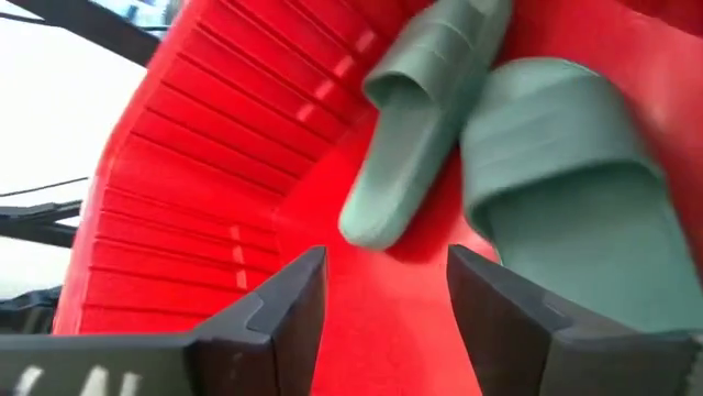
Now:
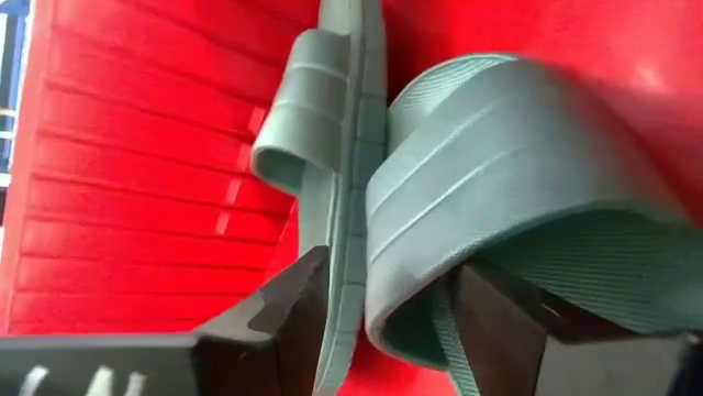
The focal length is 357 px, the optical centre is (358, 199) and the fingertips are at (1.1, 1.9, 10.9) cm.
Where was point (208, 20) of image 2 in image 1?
out of view
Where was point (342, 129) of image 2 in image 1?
[456, 80]
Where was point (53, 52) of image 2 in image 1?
out of view
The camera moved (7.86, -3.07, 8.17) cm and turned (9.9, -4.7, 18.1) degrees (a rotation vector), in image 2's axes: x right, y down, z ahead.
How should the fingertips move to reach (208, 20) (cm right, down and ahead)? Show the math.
Same point in image 1: out of view, so can't triangulate
Depth ≈ 24.0 cm
Right of the camera ≈ -10.2 cm
Down from the camera ≈ -12.2 cm
Offset = (right, down, depth) - fingertips = (-10.2, -12.2, 24.0) - (1.1, 1.9, 10.9) = (-11.3, -14.1, 13.1) cm
Between the fingers? no
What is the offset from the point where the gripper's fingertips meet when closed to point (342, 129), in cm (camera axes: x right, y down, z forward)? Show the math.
Same point in image 1: (456, 80)
Lens distortion: small
Corrected for the turn = (456, 80) rotated by (-9.9, 4.7, -18.1) degrees = (451, 115)
Parallax in x = 451 - 342 = 109 px
Pixels from centre = 451 - 358 = 93 px
Depth = (focal length * move right - pixels from centre * move ahead) / parallax = (357 * 7.86 - 93 * 8.17) / 109 = (2806.02 - 759.81) / 109 = 2046.21 / 109 = 18.8 cm
Right of the camera = (x - centre x) * depth / focal length = (342 - 358) * 18.8 / 357 = -0.8 cm
Down from the camera = (y - centre y) * depth / focal length = (129 - 199) * 18.8 / 357 = -3.7 cm
Offset = (right, down, depth) - fingertips = (-0.8, -3.7, 18.8) - (1.1, 1.9, 10.9) = (-1.9, -5.6, 7.9) cm
Between the fingers? no
